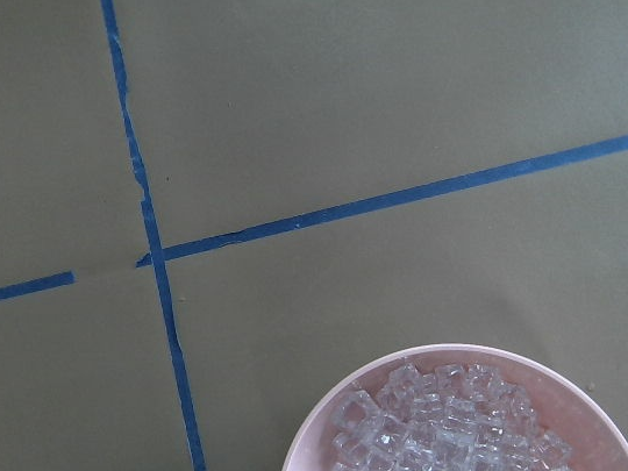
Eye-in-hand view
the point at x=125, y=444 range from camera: 419 millimetres
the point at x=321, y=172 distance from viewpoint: 410 millimetres
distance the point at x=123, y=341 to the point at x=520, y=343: 301 millimetres
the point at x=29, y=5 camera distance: 445 millimetres
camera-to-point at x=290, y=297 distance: 409 millimetres
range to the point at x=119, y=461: 419 millimetres
